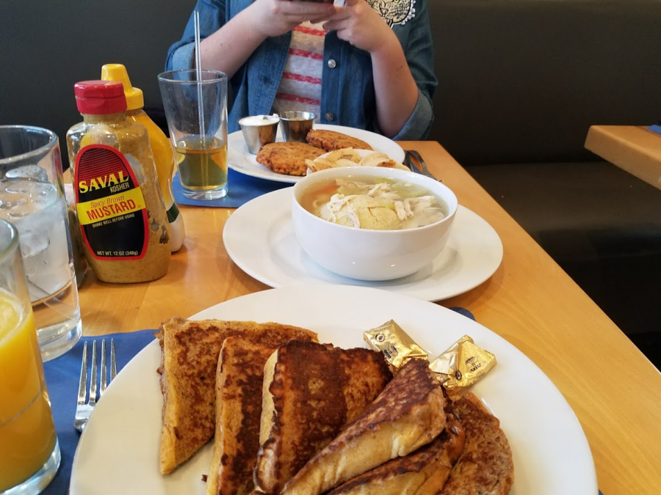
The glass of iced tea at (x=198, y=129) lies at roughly 28.5 inches from the camera.
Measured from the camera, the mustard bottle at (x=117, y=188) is 20.7 inches away.
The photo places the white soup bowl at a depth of 21.0 inches.
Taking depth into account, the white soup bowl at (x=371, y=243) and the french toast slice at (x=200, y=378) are 7.1 inches apart.
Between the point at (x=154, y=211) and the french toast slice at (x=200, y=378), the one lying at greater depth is the point at (x=154, y=211).
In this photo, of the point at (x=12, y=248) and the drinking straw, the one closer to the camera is the point at (x=12, y=248).
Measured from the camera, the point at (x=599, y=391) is 19.0 inches away.
